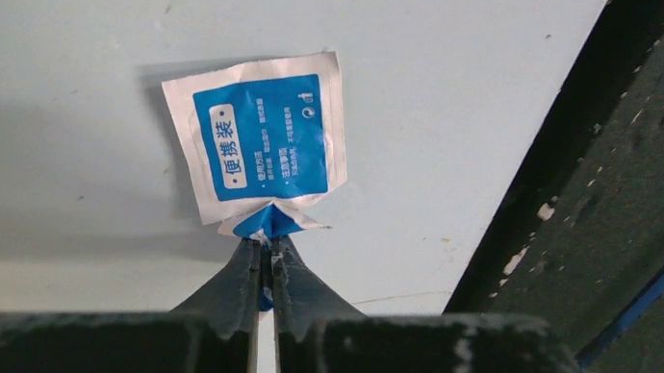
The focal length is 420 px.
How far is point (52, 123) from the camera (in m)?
0.130
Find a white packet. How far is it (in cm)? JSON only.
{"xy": [257, 111], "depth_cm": 12.3}
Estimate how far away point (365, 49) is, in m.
0.113
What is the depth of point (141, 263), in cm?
16.7
